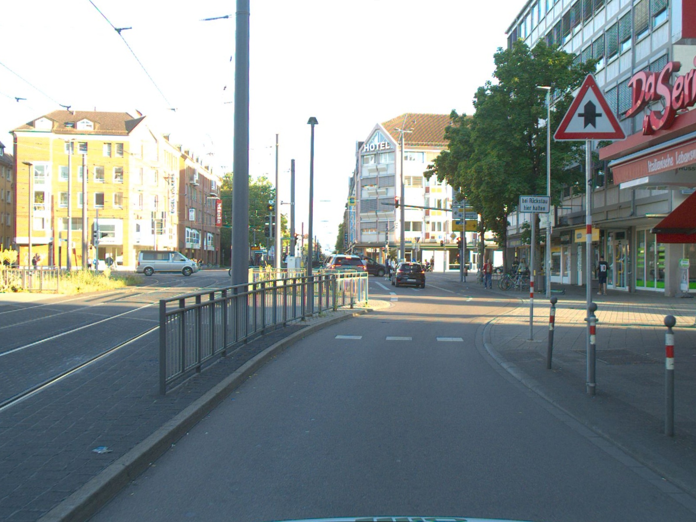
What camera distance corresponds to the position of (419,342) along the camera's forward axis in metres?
13.3

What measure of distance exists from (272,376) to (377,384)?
1.44m

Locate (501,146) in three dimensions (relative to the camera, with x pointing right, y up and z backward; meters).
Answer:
(7.53, 5.32, -34.05)

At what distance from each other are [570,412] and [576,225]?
29.9 m

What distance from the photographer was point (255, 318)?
39.9 feet

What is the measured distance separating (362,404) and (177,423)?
86.6 inches

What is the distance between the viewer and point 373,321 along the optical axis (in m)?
17.3

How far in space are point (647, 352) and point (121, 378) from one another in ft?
26.8

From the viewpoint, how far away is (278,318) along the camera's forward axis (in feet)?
45.1

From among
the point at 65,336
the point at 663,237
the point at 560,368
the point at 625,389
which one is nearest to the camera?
the point at 625,389

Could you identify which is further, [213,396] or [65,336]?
[65,336]

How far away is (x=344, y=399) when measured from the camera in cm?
800

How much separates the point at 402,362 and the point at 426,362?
0.38m

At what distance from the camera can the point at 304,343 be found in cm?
1296

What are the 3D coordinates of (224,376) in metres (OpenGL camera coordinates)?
(-1.49, -1.33, -8.55)

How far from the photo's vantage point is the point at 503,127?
3149 centimetres

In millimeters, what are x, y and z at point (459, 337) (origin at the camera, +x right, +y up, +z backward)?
(2241, -1471, -14034)

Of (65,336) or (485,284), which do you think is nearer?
(65,336)

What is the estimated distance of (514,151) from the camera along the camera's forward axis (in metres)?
34.0

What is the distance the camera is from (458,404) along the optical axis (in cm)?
762

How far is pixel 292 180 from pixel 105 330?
24.0 meters

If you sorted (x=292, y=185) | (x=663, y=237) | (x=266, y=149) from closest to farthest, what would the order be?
1. (x=663, y=237)
2. (x=266, y=149)
3. (x=292, y=185)

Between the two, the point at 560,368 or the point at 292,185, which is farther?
the point at 292,185
